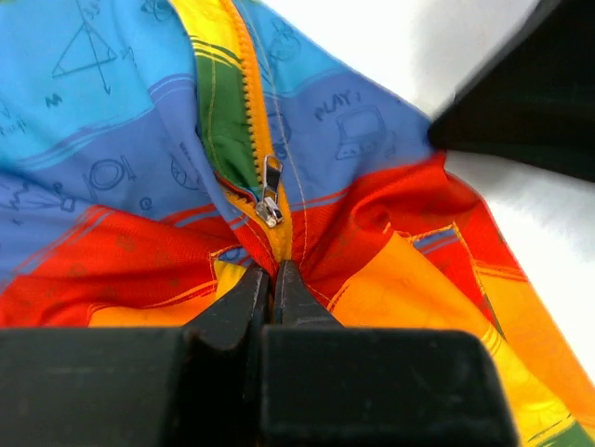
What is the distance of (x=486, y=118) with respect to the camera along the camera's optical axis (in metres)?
0.134

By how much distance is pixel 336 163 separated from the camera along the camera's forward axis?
0.159 meters

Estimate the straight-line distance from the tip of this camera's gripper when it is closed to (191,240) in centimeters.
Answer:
3.9

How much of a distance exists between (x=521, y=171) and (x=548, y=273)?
4.8 cm

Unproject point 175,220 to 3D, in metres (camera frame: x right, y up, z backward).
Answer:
(-0.050, 0.003, -0.160)

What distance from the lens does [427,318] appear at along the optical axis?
0.143m

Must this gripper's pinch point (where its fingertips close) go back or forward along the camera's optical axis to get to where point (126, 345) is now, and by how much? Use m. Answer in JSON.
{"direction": "back", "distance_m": 0.115}

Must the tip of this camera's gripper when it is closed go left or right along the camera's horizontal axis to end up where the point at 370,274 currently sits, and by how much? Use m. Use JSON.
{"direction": "right", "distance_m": 0.038}

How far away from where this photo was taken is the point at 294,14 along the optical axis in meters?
0.178

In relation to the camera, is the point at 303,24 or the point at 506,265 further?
the point at 303,24

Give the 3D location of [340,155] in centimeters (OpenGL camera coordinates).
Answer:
(2.2, 3.1, -15.9)

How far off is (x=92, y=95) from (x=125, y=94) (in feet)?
0.052

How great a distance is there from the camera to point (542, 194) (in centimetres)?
16.4

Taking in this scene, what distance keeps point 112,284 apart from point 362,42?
0.159m

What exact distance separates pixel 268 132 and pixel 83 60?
3.63 inches

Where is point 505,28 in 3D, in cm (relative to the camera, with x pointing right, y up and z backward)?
(9.8, 9.1, -16.5)

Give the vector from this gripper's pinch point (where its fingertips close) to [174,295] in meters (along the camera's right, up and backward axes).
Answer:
(-0.043, -0.012, -0.004)

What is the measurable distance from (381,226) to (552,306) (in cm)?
8.9

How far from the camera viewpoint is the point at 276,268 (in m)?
0.134

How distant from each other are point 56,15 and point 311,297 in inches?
6.77

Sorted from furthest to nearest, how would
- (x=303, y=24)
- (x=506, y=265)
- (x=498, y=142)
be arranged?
(x=303, y=24)
(x=506, y=265)
(x=498, y=142)

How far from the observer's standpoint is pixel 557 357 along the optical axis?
14.9 centimetres

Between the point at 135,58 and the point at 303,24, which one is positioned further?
the point at 303,24

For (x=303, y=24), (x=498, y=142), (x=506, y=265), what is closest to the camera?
(x=498, y=142)

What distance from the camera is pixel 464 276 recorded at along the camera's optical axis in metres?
0.152

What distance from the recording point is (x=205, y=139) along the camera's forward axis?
150mm
